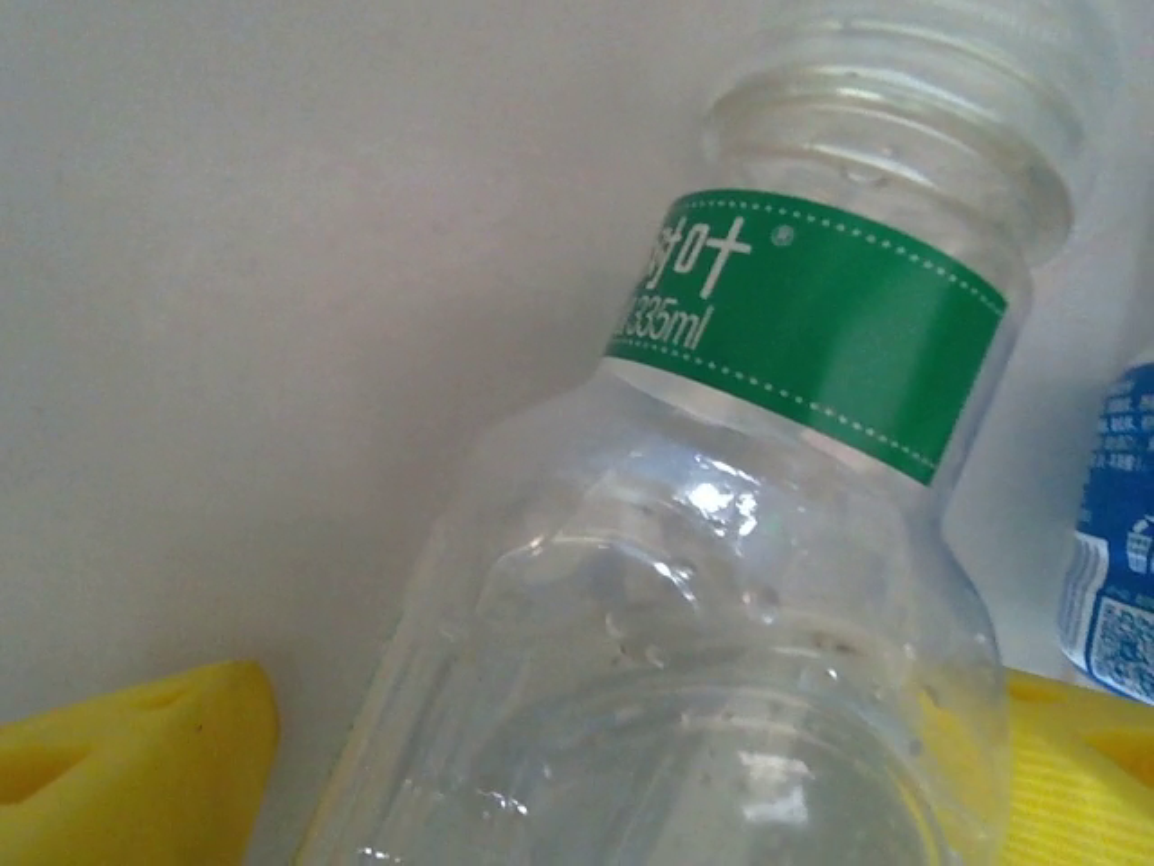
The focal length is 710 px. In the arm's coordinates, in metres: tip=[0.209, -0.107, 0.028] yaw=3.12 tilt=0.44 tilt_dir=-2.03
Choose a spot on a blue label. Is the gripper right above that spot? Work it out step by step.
Blue label: pixel (1108, 603)
Where the gripper would land: (589, 695)
Error right in the image ~ 0.067 m
Error up in the image ~ 0.011 m
Image right, in the arm's axes = (cos(yaw), sin(yaw)) = (cos(3.12), sin(3.12)) = (-1.000, 0.022)
Image up, in the arm's axes = (-sin(yaw), cos(yaw)) = (-0.022, -1.000)
Move = error right * image right + error up * image up = 0.067 * (-1.000, 0.022) + 0.011 * (-0.022, -1.000) = (-0.067, -0.010) m
New position = tip + move = (0.209, -0.107) + (-0.067, -0.010) = (0.142, -0.117) m
Length of the move = sqrt((-0.067)**2 + (-0.010)**2) = 0.068 m
Lined up (within 0.02 m)? 0.068 >= 0.02, so no
